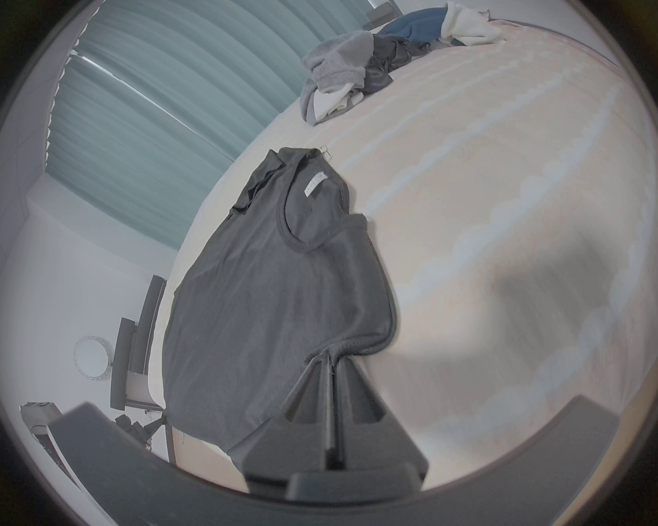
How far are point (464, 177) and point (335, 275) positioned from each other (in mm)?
113

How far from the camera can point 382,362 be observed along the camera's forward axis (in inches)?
3.42

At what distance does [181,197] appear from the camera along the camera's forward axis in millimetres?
1467

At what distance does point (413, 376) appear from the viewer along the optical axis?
75mm

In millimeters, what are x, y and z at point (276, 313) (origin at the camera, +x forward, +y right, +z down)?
(147, -46, 44)

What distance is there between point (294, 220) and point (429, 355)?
0.547ft

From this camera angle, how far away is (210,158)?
1.256m

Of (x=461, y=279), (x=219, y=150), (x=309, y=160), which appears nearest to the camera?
(x=461, y=279)

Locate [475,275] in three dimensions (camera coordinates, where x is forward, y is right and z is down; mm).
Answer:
(75, 75, 7)

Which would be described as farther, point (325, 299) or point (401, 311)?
point (325, 299)

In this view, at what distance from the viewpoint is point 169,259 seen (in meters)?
1.895

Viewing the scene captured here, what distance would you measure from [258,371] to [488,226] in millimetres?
197

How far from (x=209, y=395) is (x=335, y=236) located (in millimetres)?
237

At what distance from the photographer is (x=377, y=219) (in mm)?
128

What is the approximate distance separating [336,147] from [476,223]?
20.2 centimetres

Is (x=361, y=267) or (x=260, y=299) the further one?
(x=260, y=299)

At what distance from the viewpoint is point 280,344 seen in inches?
5.13

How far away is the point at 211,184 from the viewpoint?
4.783 feet

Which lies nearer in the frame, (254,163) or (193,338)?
(193,338)

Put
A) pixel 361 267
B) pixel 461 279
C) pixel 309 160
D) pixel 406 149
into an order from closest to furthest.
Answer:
pixel 461 279, pixel 361 267, pixel 406 149, pixel 309 160

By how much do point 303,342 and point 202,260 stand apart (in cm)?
38.3

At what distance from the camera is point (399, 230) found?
0.113 m

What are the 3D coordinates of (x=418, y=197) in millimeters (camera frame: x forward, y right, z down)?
(113, 64, -47)
